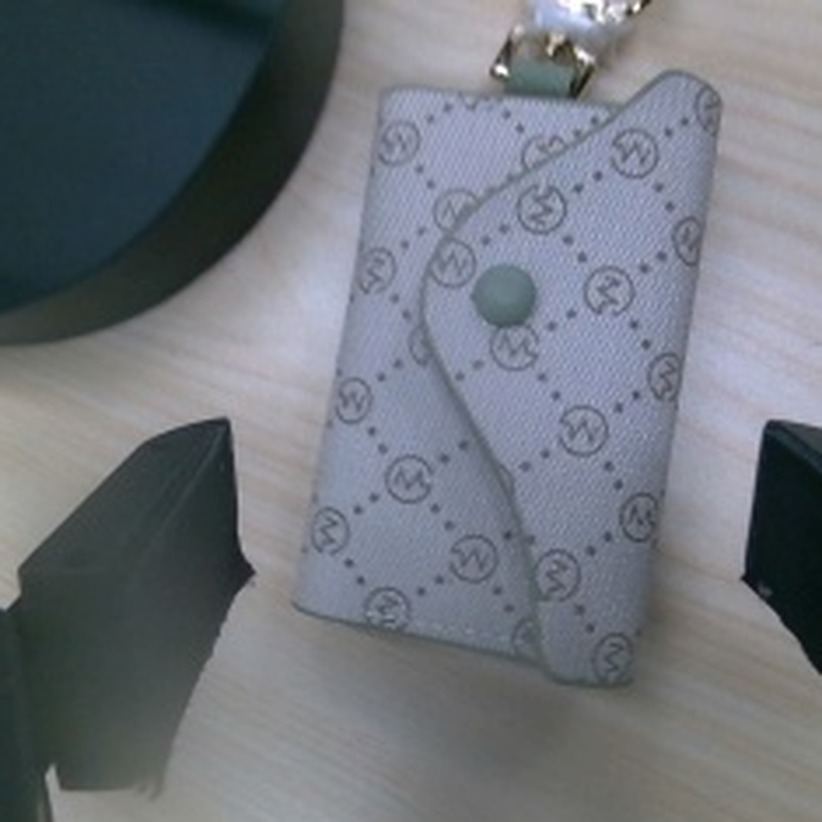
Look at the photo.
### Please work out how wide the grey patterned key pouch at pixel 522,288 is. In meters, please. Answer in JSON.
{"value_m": 0.059}

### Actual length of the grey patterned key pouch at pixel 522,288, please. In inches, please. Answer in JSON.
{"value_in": 3.9}

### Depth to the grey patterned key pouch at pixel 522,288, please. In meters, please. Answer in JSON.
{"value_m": 0.126}

